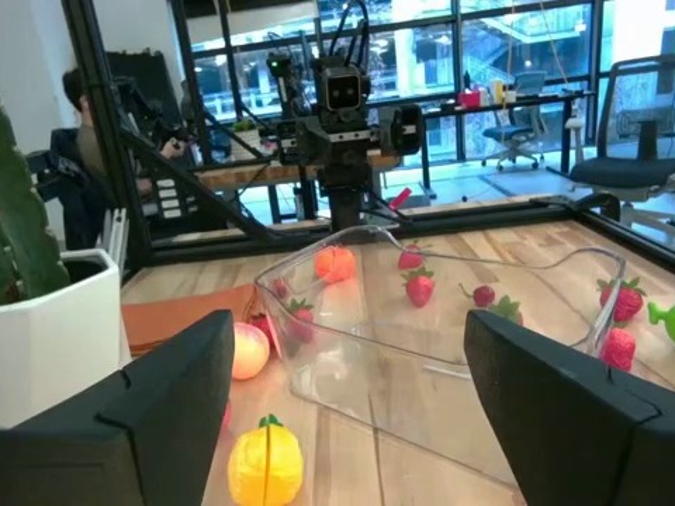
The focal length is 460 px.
Query: Given 0.1 meters, is point (615, 484) nearer the camera than that? (Y/N)
Result: Y
Query: How far away from the viewer does point (411, 59) sit?
Result: 3.73 meters
Query: Give me the range from the camera to point (107, 325).
Result: 0.35 meters
Query: which is nearer, point (124, 203) or point (48, 79)
Result: point (124, 203)
Query: what depth is point (128, 33) at
Result: 3.41 meters
